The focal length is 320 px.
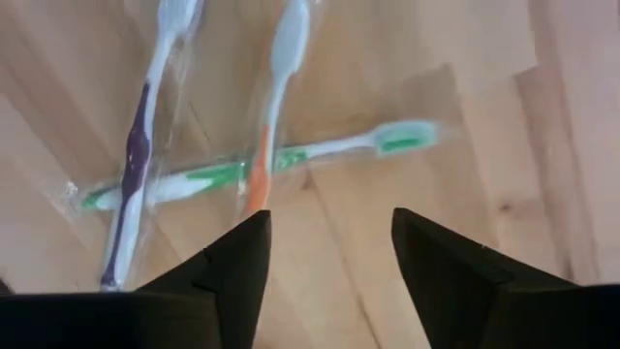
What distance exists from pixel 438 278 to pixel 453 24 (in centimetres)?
12.7

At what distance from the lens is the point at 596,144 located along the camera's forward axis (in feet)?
0.57

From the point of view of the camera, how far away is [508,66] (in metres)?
0.16

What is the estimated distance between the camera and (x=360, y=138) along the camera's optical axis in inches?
6.48

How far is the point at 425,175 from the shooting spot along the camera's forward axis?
0.17m

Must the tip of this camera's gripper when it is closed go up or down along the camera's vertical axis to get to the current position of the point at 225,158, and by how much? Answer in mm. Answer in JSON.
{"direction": "up", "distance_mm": 26}

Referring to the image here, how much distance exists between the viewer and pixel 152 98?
5.88 inches

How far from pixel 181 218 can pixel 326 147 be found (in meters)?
0.09

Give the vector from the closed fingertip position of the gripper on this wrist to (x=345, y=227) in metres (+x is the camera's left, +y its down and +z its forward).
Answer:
(-0.011, 0.013, 0.072)

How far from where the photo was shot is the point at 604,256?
0.20m

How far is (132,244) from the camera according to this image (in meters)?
0.17

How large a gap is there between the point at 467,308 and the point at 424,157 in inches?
4.46

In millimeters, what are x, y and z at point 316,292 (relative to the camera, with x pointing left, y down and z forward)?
(-5, 74, 194)

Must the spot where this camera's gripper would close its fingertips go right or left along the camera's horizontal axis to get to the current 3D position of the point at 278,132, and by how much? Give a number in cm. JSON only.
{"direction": "left", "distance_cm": 2.6}

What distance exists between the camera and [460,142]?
0.556 feet

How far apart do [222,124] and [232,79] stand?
0.074ft

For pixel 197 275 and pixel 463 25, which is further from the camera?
pixel 463 25

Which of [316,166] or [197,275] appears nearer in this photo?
[197,275]

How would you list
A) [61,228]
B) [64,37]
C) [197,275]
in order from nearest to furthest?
[197,275]
[64,37]
[61,228]

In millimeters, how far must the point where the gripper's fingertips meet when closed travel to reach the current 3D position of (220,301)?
58

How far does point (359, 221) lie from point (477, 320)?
0.12 metres

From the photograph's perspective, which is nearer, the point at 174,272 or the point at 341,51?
the point at 174,272

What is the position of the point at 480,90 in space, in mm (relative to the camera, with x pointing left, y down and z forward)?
(-88, -42, 161)

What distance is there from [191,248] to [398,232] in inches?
4.93

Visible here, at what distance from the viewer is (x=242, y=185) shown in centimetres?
17.0

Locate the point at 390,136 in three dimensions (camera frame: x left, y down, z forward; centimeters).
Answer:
(-4.3, -1.9, 16.5)

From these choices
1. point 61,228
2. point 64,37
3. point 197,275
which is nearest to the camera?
point 197,275
